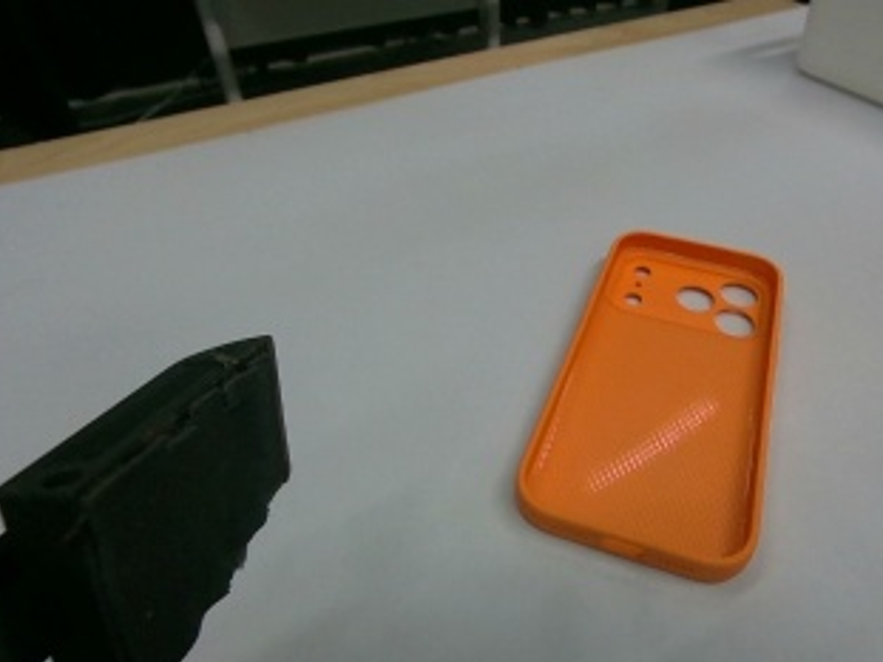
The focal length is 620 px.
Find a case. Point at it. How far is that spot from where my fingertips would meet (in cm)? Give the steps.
Where the fingertips would meet: at (583, 383), depth ≈ 11.4 cm
Case: at (660, 413), depth ≈ 22.4 cm
Ahead = object depth − fingertip depth = 22.4 − 11.4 = 11.0 cm
Right of the fingertips ≈ 3.7 cm
Down from the fingertips ≈ 1.8 cm
Straight-line distance = √(ahead² + right² + down²) = √(11.0² + 3.7² + 1.8²) = 11.7 cm
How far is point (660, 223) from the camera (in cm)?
31.6
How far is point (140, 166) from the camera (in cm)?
34.6
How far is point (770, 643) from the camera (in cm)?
16.8
